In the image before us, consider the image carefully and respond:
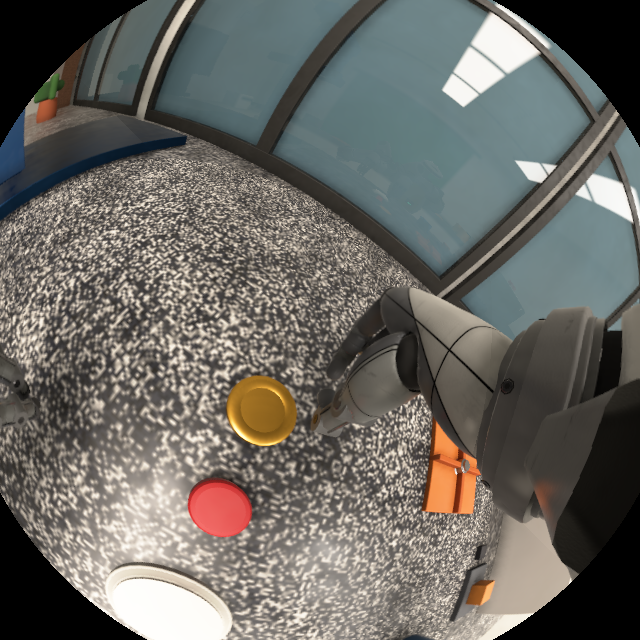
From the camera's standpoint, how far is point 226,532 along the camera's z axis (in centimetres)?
9.9

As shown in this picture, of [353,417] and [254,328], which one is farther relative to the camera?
[254,328]

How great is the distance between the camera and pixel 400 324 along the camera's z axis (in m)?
0.096

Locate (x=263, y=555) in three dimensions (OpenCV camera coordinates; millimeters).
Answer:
(-50, 207, 107)

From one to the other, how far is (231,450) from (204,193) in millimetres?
419

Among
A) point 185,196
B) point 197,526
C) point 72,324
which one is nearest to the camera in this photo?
point 197,526

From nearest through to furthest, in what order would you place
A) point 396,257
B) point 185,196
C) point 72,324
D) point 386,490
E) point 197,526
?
point 197,526, point 72,324, point 386,490, point 185,196, point 396,257

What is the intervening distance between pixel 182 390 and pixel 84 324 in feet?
0.434

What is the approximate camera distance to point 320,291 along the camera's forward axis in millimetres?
336

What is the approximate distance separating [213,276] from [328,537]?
0.324 meters

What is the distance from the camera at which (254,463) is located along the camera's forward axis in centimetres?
16.1

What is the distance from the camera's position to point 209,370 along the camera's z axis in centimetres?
18.8

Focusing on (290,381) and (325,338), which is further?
(325,338)

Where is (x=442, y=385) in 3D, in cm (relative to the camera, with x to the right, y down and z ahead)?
(3.7, 2.0, 5.8)

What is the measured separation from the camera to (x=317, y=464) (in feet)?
0.618

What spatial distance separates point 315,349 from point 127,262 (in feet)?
0.871

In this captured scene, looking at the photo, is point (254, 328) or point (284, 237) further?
point (284, 237)

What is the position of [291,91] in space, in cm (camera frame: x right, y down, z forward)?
(-7.4, -59.7, 34.4)

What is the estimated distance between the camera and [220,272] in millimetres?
257

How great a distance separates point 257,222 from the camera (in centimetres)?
35.5

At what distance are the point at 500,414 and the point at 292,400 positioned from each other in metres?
0.195

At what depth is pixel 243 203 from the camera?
14.53 inches

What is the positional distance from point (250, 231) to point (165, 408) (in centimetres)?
29.1
